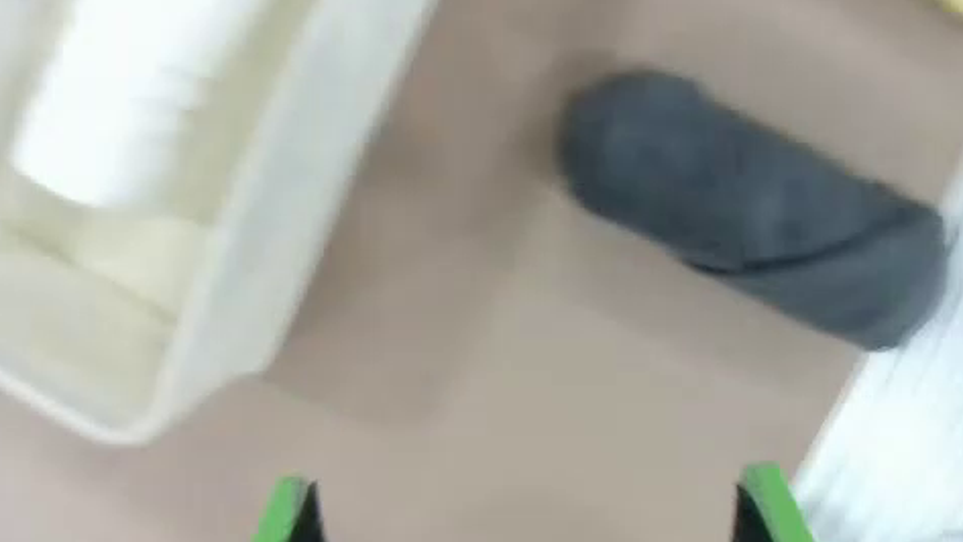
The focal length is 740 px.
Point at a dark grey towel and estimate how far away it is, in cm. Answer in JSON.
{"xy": [756, 210], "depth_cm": 31.4}
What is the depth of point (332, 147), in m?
0.31
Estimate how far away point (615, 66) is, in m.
0.37
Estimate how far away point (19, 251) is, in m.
0.36
